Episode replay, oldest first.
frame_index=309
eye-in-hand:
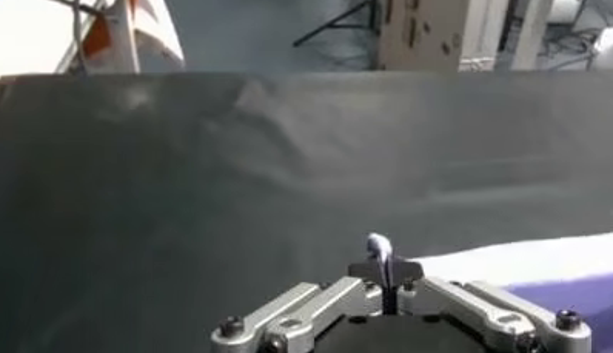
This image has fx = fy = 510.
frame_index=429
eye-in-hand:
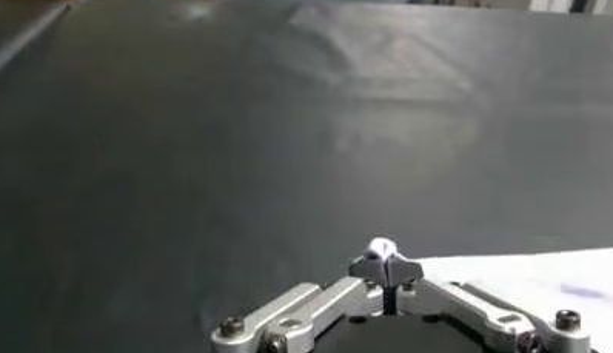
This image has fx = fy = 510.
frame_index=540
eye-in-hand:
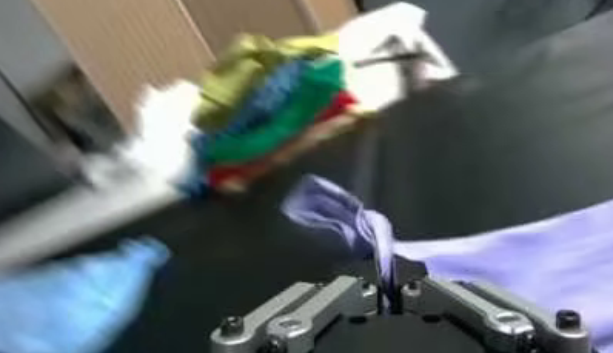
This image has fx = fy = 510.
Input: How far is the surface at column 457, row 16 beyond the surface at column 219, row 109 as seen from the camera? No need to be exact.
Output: 281 cm
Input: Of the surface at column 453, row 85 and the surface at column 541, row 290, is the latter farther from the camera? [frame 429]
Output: no
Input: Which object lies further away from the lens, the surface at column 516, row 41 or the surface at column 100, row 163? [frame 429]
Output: the surface at column 516, row 41
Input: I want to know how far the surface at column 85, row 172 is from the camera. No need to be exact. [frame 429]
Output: 30 cm
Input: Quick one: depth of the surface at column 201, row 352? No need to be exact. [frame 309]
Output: 28 cm
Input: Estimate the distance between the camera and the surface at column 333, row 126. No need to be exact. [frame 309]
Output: 45 cm
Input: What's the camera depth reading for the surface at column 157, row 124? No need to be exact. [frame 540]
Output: 101 cm
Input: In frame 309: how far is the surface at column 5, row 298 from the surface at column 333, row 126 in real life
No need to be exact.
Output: 27 cm
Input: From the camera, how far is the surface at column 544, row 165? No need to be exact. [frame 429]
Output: 31 cm
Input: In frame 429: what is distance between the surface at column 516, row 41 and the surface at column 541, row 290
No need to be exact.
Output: 29 cm
